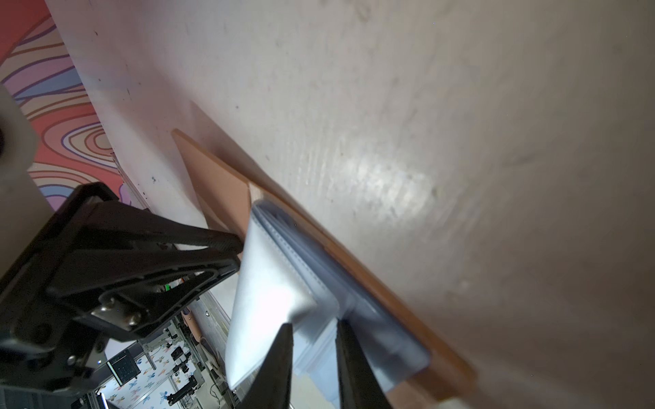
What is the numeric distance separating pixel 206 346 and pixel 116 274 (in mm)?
652

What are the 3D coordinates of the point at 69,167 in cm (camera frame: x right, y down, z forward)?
(-54.8, -7.7, 50.7)

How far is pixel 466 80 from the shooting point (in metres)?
0.04

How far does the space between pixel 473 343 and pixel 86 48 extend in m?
0.43

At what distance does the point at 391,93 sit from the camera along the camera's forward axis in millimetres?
52

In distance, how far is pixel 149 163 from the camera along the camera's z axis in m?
0.27

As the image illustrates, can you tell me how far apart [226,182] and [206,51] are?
5.6 centimetres

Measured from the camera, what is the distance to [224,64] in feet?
0.29

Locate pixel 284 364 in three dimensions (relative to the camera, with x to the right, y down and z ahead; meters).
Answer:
(-0.010, 0.047, 0.072)

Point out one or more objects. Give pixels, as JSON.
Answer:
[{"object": "clear bluish sleeve pages", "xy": [280, 283]}]

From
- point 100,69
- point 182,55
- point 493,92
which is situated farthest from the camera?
point 100,69

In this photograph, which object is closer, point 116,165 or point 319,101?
point 319,101

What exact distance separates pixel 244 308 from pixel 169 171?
6.33 inches

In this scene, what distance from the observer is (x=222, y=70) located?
91 mm

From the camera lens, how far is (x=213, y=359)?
61.8 centimetres

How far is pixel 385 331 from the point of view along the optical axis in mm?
83

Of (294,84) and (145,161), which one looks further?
(145,161)

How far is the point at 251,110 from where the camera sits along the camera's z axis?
3.46 inches
